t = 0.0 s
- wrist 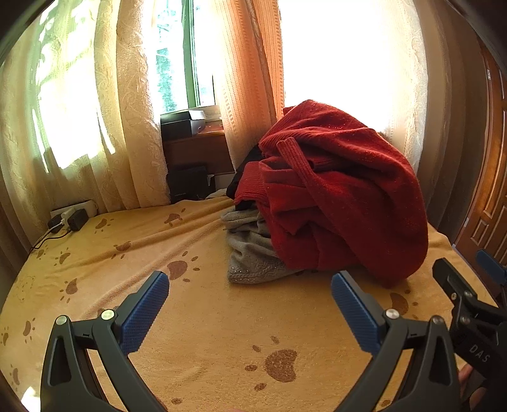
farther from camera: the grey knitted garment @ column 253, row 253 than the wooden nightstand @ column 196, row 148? No
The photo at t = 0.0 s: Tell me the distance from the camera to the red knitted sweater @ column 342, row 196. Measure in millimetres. I'd estimate 204 mm.
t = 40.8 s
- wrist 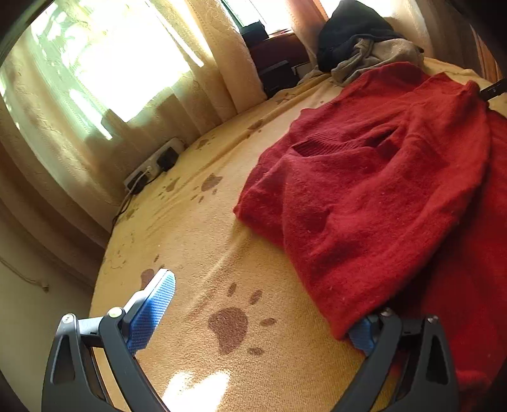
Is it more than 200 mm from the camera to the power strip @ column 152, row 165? Yes
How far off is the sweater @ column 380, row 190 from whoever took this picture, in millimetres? That's 109 mm.
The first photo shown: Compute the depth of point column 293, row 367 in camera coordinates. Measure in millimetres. Looks like 167 mm.
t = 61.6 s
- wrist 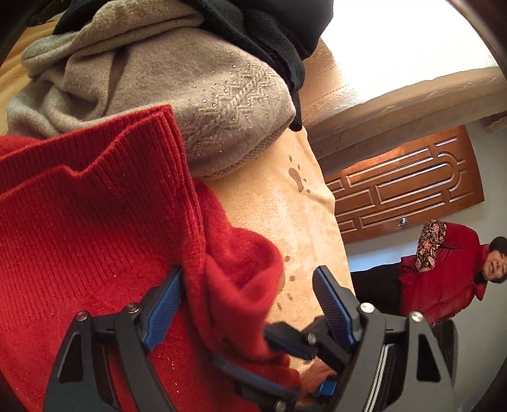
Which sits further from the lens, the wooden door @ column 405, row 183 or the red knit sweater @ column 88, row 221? The wooden door sits farther back.
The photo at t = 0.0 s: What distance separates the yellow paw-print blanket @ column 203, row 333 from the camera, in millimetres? Maybe 210 mm.
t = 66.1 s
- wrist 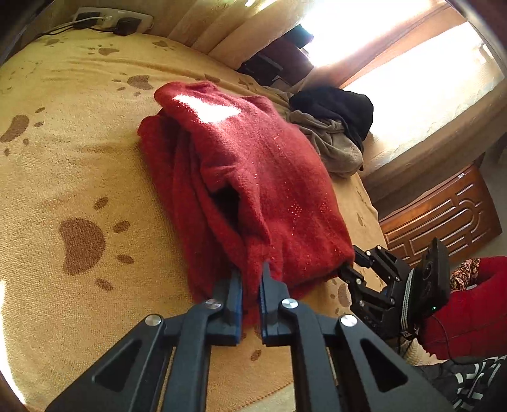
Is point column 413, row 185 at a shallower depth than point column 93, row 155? No
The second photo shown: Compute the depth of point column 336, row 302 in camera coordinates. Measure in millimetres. That's 86 mm.
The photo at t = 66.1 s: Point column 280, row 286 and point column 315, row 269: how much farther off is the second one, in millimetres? Estimated 65 mm.
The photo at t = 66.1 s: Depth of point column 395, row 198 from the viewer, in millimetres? The depth is 968 mm.
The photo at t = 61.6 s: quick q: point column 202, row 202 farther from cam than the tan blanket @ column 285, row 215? No
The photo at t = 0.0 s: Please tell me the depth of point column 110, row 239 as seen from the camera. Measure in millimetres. 371 mm from the camera.
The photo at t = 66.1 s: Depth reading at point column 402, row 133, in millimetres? The camera is 577 mm from point column 402, row 133.
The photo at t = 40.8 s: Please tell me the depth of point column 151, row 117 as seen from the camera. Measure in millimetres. That's 448 mm.
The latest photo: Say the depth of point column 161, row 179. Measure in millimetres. That's 147 mm.
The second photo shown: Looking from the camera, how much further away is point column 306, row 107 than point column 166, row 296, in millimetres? 227 mm behind.
